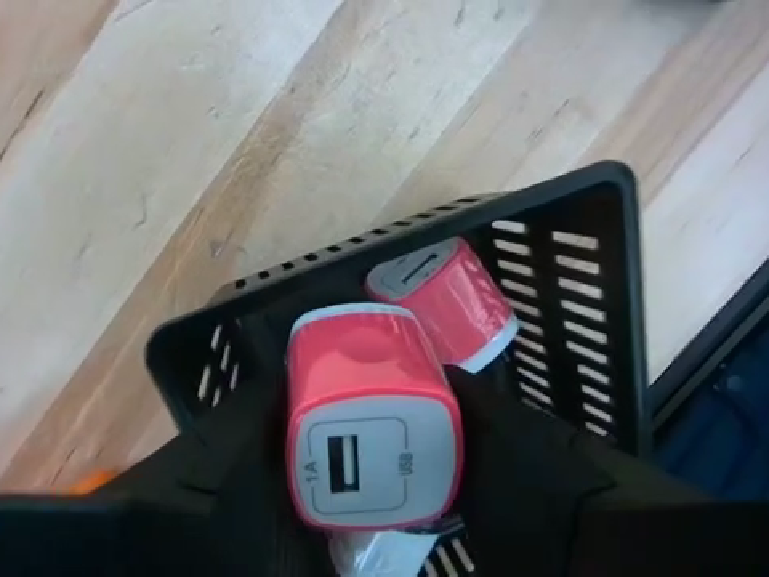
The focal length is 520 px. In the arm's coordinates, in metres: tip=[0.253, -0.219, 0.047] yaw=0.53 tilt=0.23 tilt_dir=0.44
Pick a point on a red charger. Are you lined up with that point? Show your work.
Red charger: pixel (372, 425)
Going straight down, the gripper lands at: (365, 384)
Error right in the image ≈ -0.007 m
Error up in the image ≈ 0.009 m, after correcting for the viewing angle (in raw pixels, the point is below the landing spot)
Image right, in the arm's axes = (cos(yaw), sin(yaw)) = (cos(0.53), sin(0.53)) = (0.863, 0.506)
Image up, in the arm's axes = (-sin(yaw), cos(yaw)) = (-0.506, 0.863)
Move = error right × image right + error up × image up = -0.007 × (0.863, 0.506) + 0.009 × (-0.506, 0.863) = (-0.011, 0.004) m
Goal = tip + move = (0.253, -0.219) + (-0.011, 0.004) = (0.242, -0.215) m
Length of the move = √((-0.011)² + 0.004²) = 0.012 m
Lined up (within 0.02 m)? 0.012 < 0.02, so yes
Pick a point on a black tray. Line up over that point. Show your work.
Black tray: pixel (569, 305)
Going straight down, the gripper lands at: (365, 384)
Error right in the image ≈ 0.067 m
Error up in the image ≈ 0.002 m
Image right, in the arm's axes = (cos(yaw), sin(yaw)) = (cos(0.53), sin(0.53)) = (0.863, 0.506)
Image up, in the arm's axes = (-sin(yaw), cos(yaw)) = (-0.506, 0.863)
Move = error right × image right + error up × image up = 0.067 × (0.863, 0.506) + 0.002 × (-0.506, 0.863) = (0.057, 0.036) m
Goal = tip + move = (0.253, -0.219) + (0.057, 0.036) = (0.310, -0.183) m
Length of the move = √(0.057² + 0.036²) = 0.067 m
Lined up before moving (within 0.02 m)? 0.067 ≥ 0.02, so no
